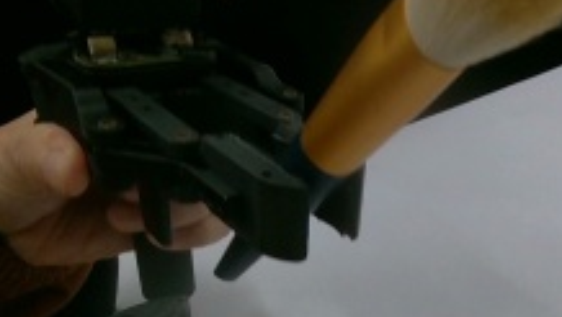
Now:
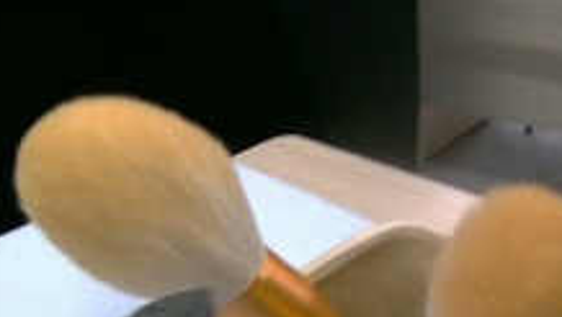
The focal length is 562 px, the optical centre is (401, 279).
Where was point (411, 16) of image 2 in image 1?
out of view
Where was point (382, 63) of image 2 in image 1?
out of view
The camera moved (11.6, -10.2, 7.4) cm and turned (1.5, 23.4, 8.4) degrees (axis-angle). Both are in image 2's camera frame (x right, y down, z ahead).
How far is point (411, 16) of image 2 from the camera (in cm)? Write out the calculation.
Match in image 1: out of view, so can't triangulate
Depth ≈ 119.9 cm
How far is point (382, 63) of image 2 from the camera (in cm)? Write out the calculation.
Match in image 1: out of view, so can't triangulate
Depth ≈ 118.3 cm
